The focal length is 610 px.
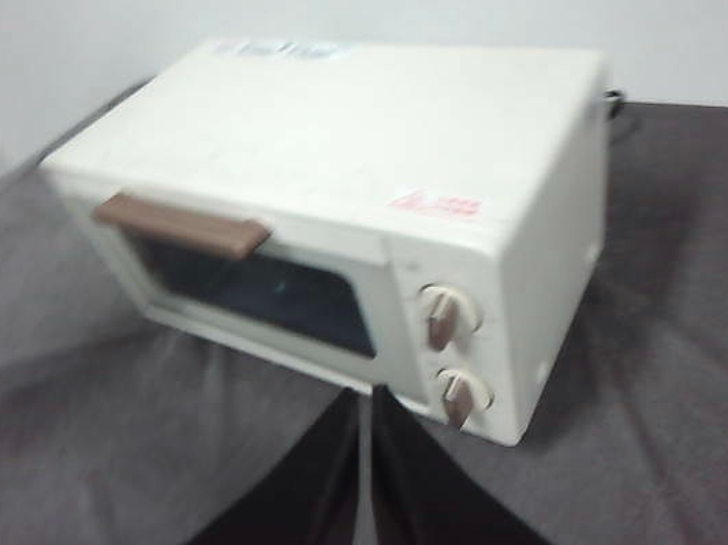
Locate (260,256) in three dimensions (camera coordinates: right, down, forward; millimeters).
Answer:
(-69, -11, 406)

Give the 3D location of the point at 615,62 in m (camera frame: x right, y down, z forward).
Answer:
(0.279, -0.234, 0.682)

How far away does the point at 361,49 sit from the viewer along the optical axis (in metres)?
0.494

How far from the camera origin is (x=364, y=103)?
16.74 inches

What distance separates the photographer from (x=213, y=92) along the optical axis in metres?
0.489

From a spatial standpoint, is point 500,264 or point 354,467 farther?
point 500,264

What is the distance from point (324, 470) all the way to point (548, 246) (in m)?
0.301

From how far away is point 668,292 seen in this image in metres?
0.507

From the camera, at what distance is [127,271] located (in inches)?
21.36

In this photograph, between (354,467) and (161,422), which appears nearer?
(354,467)

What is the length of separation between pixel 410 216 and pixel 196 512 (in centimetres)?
28.6

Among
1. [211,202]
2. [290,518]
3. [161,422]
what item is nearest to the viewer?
[290,518]

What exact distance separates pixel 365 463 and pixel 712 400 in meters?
0.248

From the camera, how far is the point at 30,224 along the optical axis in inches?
31.29

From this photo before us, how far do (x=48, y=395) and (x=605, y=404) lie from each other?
18.86 inches

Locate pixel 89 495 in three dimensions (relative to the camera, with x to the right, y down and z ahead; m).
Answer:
(-0.213, 0.173, 0.485)

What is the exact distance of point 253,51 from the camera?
538 mm

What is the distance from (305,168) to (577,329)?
265 mm

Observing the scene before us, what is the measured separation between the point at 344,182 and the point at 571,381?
241 mm

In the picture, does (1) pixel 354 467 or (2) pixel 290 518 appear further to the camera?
(1) pixel 354 467

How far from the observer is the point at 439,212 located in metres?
0.319

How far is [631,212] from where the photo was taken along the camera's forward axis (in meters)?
0.583

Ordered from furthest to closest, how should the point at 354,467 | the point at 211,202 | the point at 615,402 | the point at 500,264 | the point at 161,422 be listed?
the point at 161,422 → the point at 615,402 → the point at 211,202 → the point at 500,264 → the point at 354,467
